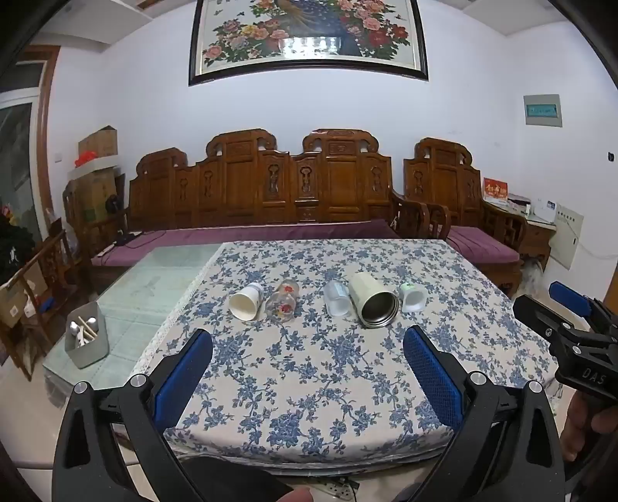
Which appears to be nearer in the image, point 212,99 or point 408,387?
point 408,387

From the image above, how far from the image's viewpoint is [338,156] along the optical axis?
1490mm

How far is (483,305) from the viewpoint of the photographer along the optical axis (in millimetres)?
529

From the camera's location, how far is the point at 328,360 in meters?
0.421

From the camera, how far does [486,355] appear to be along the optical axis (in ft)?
1.233

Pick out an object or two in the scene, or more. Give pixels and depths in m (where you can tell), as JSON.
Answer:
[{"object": "flowered glass", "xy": [283, 302]}, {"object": "cream steel-lined tumbler", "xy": [373, 301]}, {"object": "bare glass tabletop", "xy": [155, 282]}, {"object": "clear plastic cup", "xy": [337, 299]}, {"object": "small white-green cup", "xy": [414, 297], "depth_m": 0.530}, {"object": "white paper cup", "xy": [247, 301], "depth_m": 0.513}]

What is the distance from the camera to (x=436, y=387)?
0.244 feet

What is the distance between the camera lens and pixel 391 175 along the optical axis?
1.506 metres

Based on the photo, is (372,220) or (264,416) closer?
(264,416)

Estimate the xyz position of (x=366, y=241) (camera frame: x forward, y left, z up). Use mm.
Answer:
(947, -237, 84)

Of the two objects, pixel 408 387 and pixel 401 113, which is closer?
pixel 408 387

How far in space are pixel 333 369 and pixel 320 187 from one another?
1338 millimetres

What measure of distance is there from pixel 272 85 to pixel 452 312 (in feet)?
5.589

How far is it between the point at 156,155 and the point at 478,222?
2.621m

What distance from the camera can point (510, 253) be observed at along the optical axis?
3.420 ft

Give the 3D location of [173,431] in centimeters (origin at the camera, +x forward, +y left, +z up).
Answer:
(26.3, 21.9, -27.4)

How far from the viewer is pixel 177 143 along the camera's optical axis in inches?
58.06

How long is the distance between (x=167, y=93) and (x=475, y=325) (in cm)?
231.5
